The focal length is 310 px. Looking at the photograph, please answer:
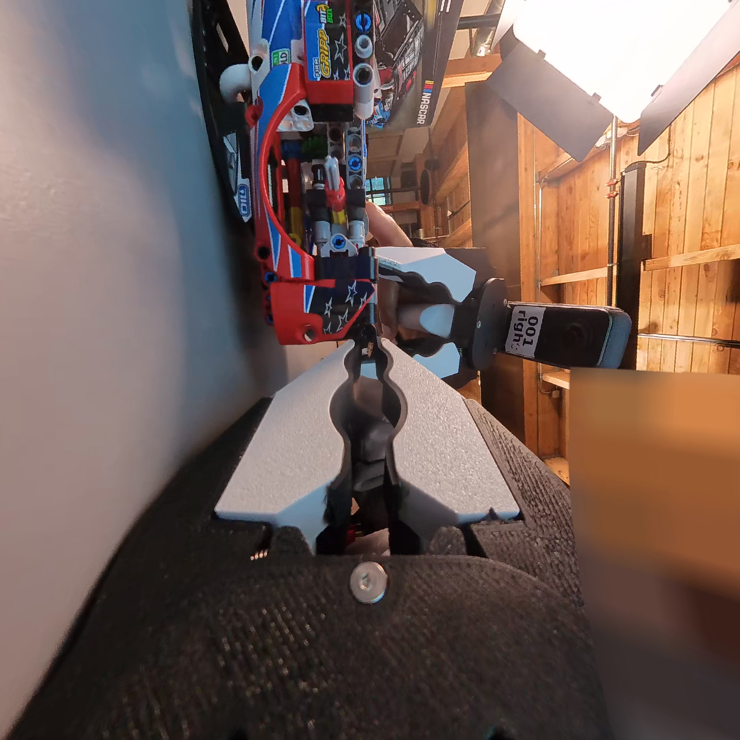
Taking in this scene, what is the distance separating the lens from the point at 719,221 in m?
2.214

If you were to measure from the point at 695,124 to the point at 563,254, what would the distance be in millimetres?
1607

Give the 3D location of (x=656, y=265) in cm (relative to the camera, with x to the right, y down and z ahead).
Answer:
(224.5, -81.8, 243.6)

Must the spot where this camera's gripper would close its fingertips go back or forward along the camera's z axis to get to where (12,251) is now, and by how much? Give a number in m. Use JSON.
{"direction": "back", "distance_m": 0.105}

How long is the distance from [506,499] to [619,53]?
715 millimetres

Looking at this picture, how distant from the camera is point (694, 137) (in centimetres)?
230.8

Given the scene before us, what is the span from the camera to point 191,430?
3.53 inches

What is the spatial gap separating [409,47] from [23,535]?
2.316 ft

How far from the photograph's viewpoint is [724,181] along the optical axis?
216.5 centimetres

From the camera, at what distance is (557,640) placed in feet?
0.145

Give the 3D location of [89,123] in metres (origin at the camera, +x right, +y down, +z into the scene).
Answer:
(-0.059, -0.052, 0.065)

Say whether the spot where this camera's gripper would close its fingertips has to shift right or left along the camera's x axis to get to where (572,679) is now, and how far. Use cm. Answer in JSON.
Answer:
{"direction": "right", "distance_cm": 2.7}

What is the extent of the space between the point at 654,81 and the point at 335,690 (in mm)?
738

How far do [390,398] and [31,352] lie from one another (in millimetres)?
81

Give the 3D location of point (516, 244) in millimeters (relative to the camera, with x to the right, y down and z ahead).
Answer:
(1846, -1575, 3909)

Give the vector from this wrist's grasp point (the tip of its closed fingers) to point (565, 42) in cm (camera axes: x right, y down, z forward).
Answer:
(31.2, -50.9, 34.3)

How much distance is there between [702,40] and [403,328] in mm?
553

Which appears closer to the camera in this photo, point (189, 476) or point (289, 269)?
point (189, 476)

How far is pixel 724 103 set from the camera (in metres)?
2.108

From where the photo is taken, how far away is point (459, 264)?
204 millimetres

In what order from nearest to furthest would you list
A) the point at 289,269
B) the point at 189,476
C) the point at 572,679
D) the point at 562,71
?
the point at 572,679 < the point at 189,476 < the point at 289,269 < the point at 562,71

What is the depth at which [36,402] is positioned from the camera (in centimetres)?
4.8

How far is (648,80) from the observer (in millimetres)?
451

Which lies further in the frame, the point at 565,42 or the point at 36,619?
the point at 565,42

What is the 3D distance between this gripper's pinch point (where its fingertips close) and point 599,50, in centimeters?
66.9

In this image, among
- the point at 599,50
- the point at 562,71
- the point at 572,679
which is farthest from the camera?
the point at 562,71

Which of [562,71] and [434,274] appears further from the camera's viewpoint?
[562,71]
